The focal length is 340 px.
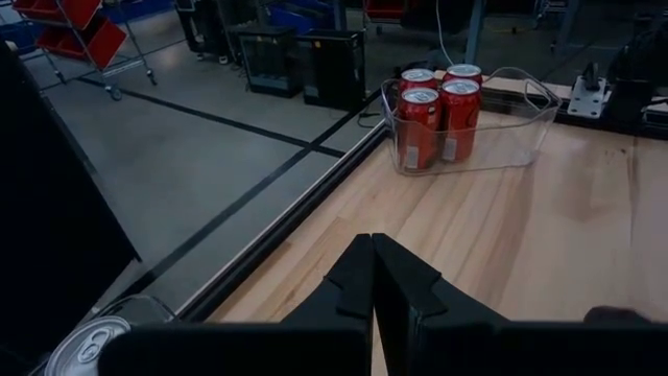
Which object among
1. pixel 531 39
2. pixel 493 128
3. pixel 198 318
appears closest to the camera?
pixel 198 318

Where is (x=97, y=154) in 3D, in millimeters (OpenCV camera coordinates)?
(-1819, -283, 2549)

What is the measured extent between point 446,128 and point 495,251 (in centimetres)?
20.6

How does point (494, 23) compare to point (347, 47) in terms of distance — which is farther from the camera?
point (494, 23)

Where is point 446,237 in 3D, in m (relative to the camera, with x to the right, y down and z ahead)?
(0.147, 0.062, 0.451)

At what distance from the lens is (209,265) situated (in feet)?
5.228

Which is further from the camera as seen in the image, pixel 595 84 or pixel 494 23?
pixel 494 23

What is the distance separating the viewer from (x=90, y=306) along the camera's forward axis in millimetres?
1331

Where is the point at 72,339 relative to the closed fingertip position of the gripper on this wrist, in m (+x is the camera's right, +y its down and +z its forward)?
(-0.202, 0.089, 0.134)

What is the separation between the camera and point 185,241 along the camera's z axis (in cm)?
173.9

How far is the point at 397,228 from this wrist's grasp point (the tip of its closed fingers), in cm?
37.4

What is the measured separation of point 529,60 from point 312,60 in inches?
79.30

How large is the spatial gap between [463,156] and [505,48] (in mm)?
3453

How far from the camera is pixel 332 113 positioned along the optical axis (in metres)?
2.738

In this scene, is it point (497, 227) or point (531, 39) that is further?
point (531, 39)

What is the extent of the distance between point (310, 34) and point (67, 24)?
2.208 m

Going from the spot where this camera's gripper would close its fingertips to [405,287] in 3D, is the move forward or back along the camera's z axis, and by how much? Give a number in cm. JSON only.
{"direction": "back", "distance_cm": 4.0}

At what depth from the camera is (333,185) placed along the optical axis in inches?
21.82

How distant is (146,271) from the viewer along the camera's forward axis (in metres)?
1.603

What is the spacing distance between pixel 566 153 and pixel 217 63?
4169mm

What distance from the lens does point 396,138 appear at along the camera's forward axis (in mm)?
545

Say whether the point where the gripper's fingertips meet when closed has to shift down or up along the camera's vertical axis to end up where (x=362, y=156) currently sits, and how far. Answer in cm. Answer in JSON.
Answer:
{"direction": "up", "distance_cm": 8.2}

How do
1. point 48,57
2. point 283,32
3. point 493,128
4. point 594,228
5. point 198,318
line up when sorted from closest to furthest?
1. point 198,318
2. point 594,228
3. point 493,128
4. point 283,32
5. point 48,57

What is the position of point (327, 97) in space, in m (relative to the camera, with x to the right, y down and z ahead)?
(-0.077, -0.783, 2.833)

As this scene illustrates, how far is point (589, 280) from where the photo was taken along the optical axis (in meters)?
0.380

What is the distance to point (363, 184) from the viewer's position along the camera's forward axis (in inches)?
21.98

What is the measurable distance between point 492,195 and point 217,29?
13.538 ft
